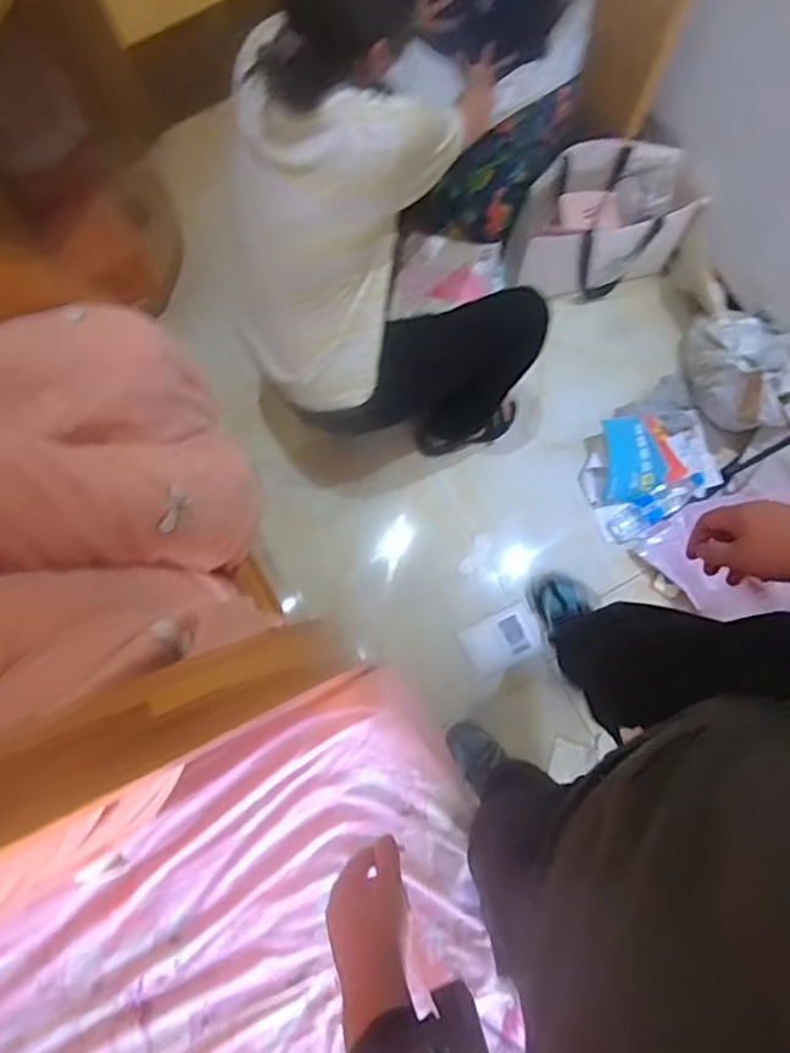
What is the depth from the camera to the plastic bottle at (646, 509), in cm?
156.6
